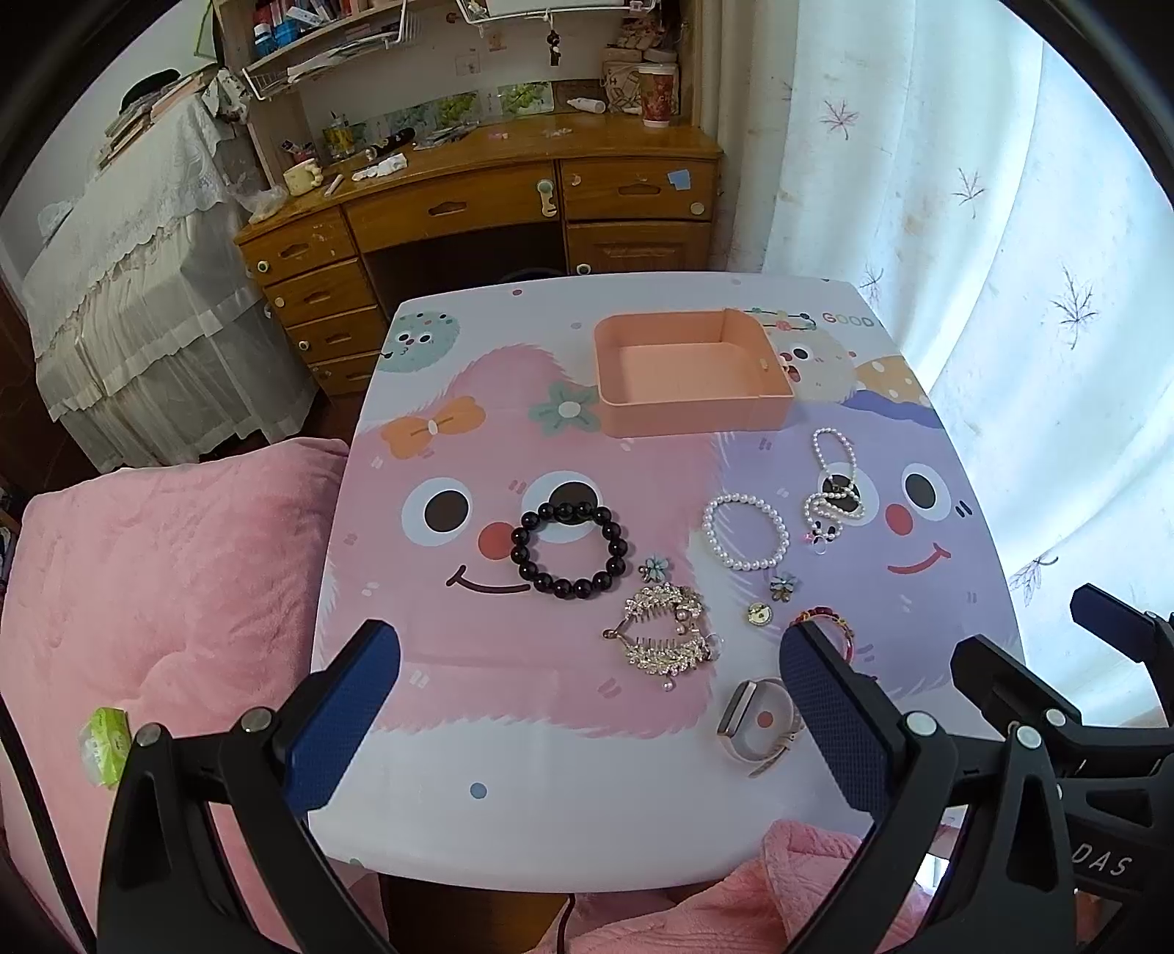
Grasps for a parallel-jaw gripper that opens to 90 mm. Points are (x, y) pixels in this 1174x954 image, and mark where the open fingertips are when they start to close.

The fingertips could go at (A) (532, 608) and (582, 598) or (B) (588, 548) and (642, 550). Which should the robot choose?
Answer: B

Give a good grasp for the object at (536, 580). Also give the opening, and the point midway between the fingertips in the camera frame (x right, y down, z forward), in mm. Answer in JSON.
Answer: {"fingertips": [[503, 567], [550, 556]], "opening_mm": 39, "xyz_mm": [-47, 51, 357]}

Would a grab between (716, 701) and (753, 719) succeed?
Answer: Yes

